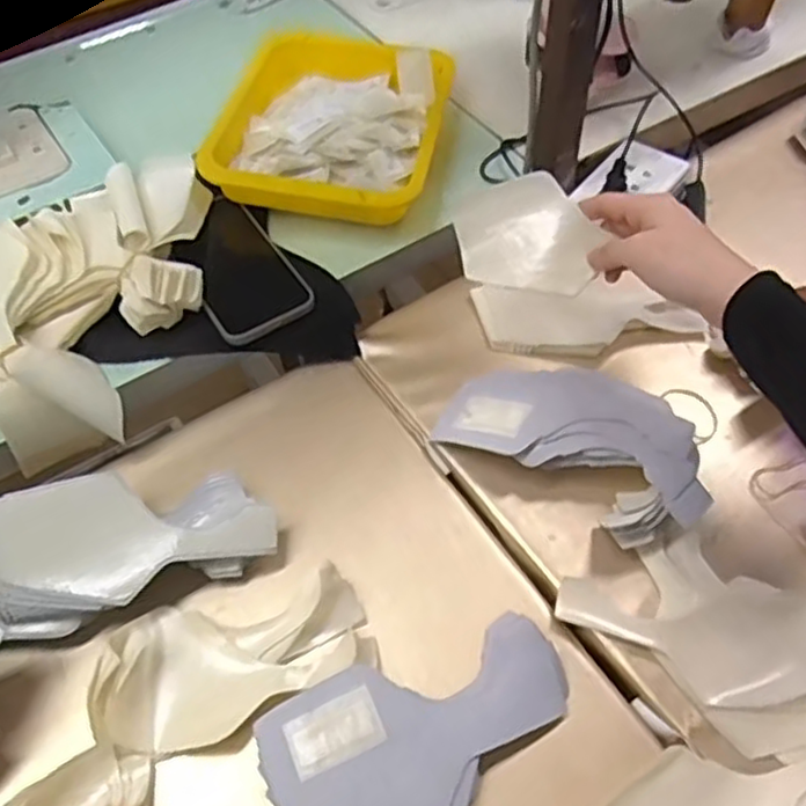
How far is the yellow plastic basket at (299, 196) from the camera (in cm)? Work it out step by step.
Endpoints: (220, 112), (437, 144)
True span ≈ 20.7 cm
Apparent span = √((437 − 220)² + (144 − 112)²) = 219 px
Focal length ≈ 790 px
Depth = focal length × true span ÷ apparent span = 790 × 20.7 ÷ 219 = 74.7 cm
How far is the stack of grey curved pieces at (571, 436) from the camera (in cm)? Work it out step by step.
Endpoints: (470, 380), (705, 512)
True span ≈ 19.7 cm
Apparent span = √((705 − 470)² + (512 − 380)²) = 270 px
Depth = focal length × true span ÷ apparent span = 790 × 19.7 ÷ 270 = 57.6 cm
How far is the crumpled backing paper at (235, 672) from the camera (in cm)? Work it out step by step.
Endpoints: (86, 702), (366, 621)
True span ≈ 18.4 cm
Apparent span = √((366 − 86)² + (702 − 621)²) = 291 px
Depth = focal length × true span ÷ apparent span = 790 × 18.4 ÷ 291 = 50.0 cm
